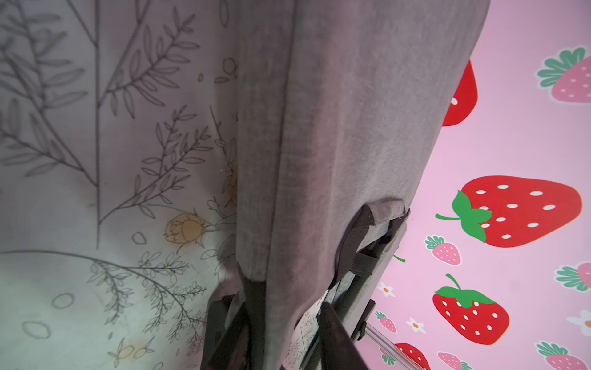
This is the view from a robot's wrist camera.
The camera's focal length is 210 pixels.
**The surface at [164, 285] vs the surface at [515, 207]: is the first one farther from the camera?
a. No
b. Yes**
a

**i need the depth for the surface at [130, 122]
a. 4.4 cm
b. 7.2 cm**
b

**At what distance from the camera does the surface at [110, 301] appear?
a. 9.0 cm
b. 14.6 cm**
a

**Give me the depth of the surface at [215, 33].
a. 8.0 cm
b. 28.3 cm
c. 15.1 cm**
a

**Taking 110 cm as the threshold, is the surface at [510, 349] beyond it from the camera?
a. Yes
b. No**
b

**the depth at the surface at [149, 31]?
a. 3.7 cm
b. 12.1 cm
c. 6.7 cm**
c

**What's the length of the vector from the surface at [130, 122] to the surface at [149, 31]?
a. 0.7 cm
b. 2.8 cm
c. 5.6 cm
d. 1.4 cm**
b

